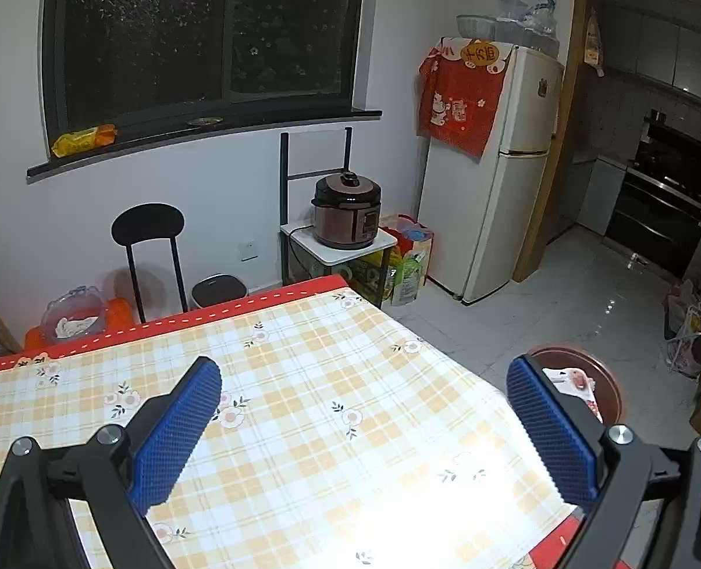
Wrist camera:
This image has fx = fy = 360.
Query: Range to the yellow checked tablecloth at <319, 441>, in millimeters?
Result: Roughly 463 mm.
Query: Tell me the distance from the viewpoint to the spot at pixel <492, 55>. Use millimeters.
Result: 1255 mm, roughly.
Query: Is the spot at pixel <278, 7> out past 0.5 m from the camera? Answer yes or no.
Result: yes
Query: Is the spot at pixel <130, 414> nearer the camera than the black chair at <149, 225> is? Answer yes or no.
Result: yes
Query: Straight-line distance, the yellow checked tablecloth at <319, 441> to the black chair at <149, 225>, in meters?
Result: ~0.867 m
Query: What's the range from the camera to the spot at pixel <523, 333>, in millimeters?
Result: About 1738 mm from the camera.
